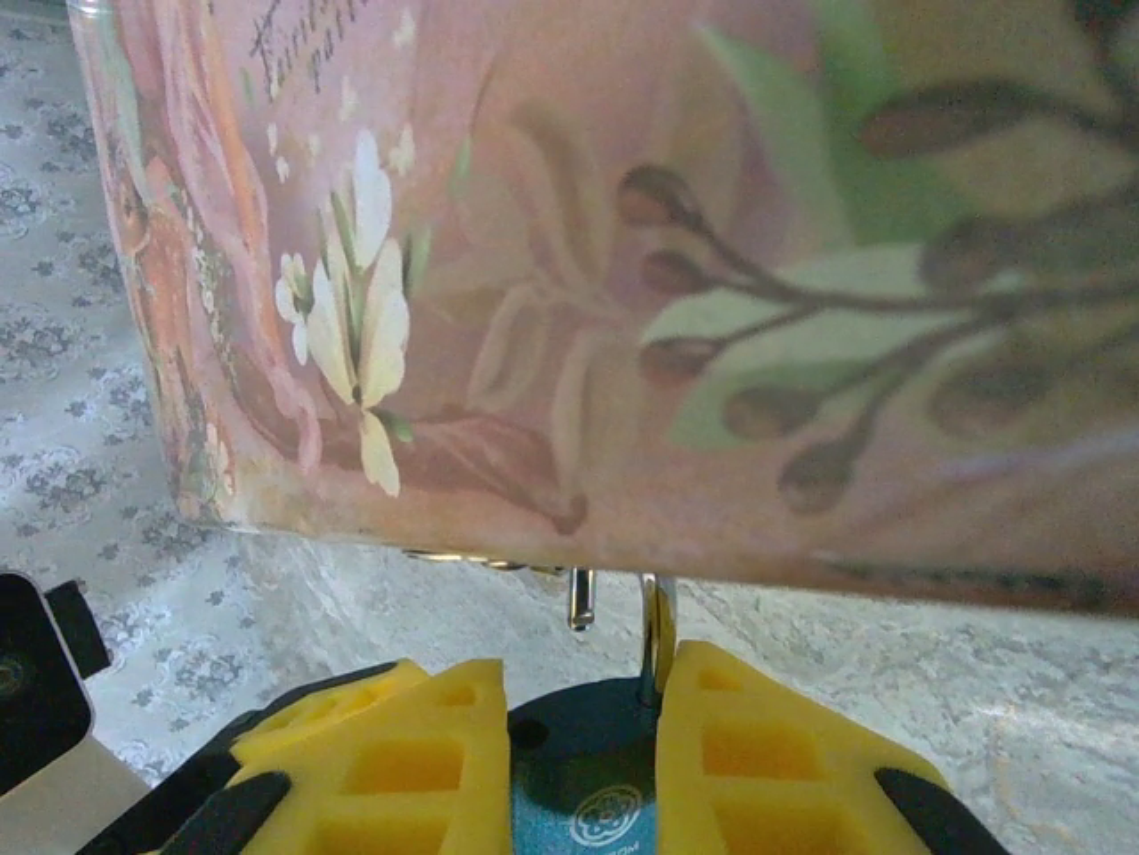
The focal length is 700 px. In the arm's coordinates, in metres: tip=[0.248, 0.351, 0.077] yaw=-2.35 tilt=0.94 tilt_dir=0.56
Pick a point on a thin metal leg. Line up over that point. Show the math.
Thin metal leg: pixel (662, 654)
Spot straight below the gripper: (579, 691)
Offset right in the image ~ 0.010 m
Offset up in the image ~ 0.008 m
Image right, in the arm's axes = (cos(yaw), sin(yaw)) = (cos(-2.35), sin(-2.35)) = (-0.703, -0.711)
Image up, in the arm's axes = (-sin(yaw), cos(yaw)) = (0.711, -0.703)
Move = offset right * image right + offset up * image up = 0.010 * (-0.703, -0.711) + 0.008 * (0.711, -0.703) = (-0.001, -0.013) m
New position = tip + move = (0.248, 0.351) + (-0.001, -0.013) = (0.247, 0.338) m
Distance to move = sqrt((-0.001)**2 + (-0.013)**2) = 0.013 m
Lined up to begin with (within 0.02 m)? 0.013 < 0.02, so yes
